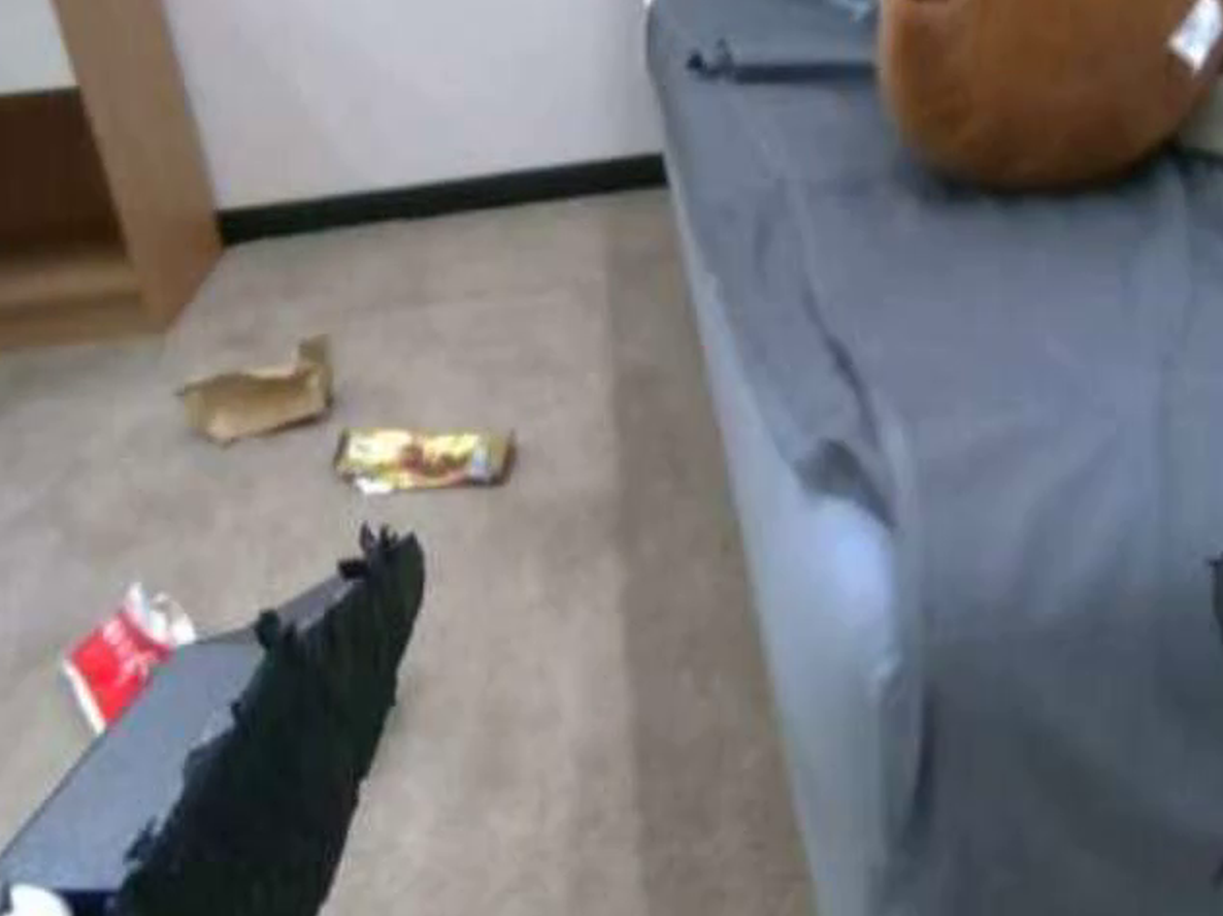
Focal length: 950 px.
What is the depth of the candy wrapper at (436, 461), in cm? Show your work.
Physical size: about 20.7 cm
Edge pixels: (334, 461), (511, 461)
Apparent size = 511 - 334 = 177 px
Distance = focal length * physical size / apparent size = 950 * 20.7 / 177 = 111.1 cm
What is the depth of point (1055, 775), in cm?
38.9
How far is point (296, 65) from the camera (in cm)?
160.3
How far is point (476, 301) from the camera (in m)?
1.452
